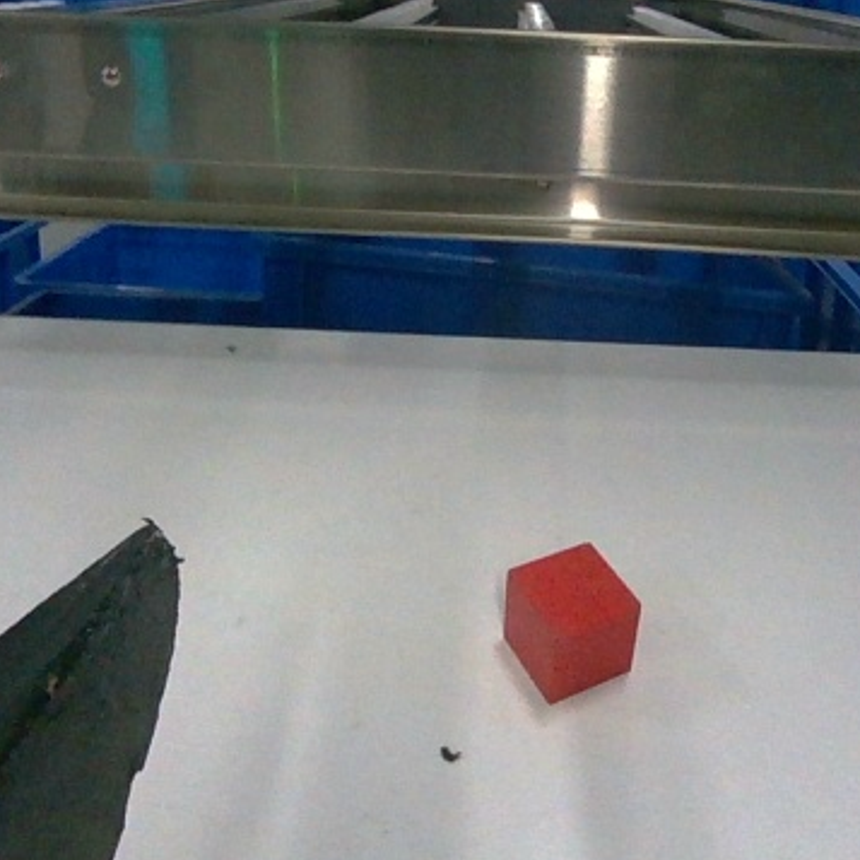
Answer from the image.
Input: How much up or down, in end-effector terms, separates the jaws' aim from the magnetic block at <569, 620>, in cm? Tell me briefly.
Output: Around 17 centimetres down, I think.
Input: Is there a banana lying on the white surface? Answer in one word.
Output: No
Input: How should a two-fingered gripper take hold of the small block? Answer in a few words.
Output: By two opposite side faces
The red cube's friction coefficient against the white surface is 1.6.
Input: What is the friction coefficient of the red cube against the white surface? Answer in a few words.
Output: 1.6
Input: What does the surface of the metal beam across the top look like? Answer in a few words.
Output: Shiny, with bright reflected streaks
